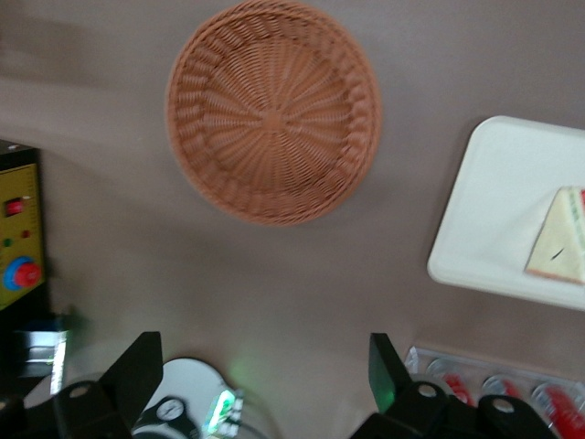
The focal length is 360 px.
the surface at x=446, y=229 distance from lens:
560 millimeters
farther of the surface at x=468, y=106 and the surface at x=524, y=415:
the surface at x=468, y=106
the surface at x=548, y=112 camera distance:
487 millimeters
camera depth of the surface at x=86, y=418:
91 millimeters
distance between the surface at x=423, y=32 and the surface at x=548, y=112:
207 millimeters
the surface at x=86, y=418–the surface at x=524, y=415 distance:
114 millimeters
